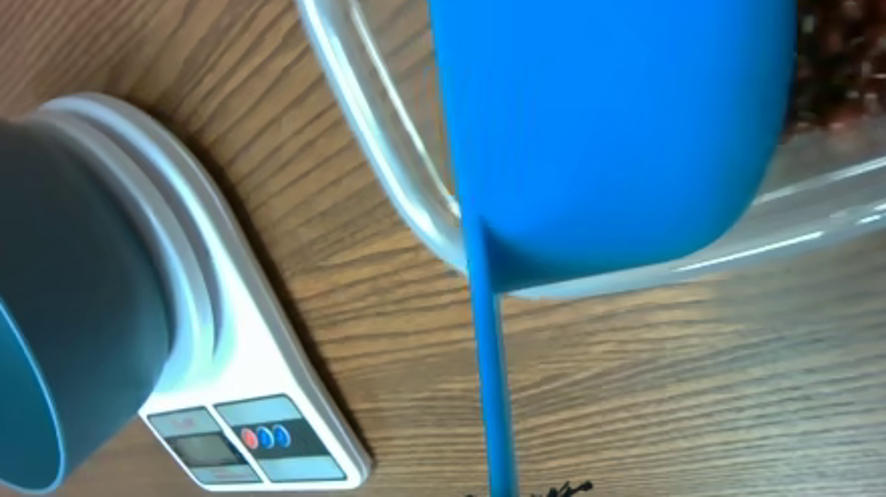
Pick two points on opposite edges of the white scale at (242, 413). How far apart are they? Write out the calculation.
True span ≈ 21.6 cm
Opposite edges: (66, 97), (284, 489)
Span in pixels = √((284 − 66)² + (489 − 97)²) = 449 px
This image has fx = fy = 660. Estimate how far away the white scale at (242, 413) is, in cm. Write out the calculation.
Depth = focal length × true span ÷ span in pixels = 660 × 21.6 ÷ 449 = 31.8 cm
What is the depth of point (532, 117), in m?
0.08
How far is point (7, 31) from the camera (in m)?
0.32
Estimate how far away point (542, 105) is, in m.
0.08
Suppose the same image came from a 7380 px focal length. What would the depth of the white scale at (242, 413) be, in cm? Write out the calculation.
Depth = focal length × true span ÷ span in pixels = 7380 × 21.6 ÷ 449 = 355.0 cm
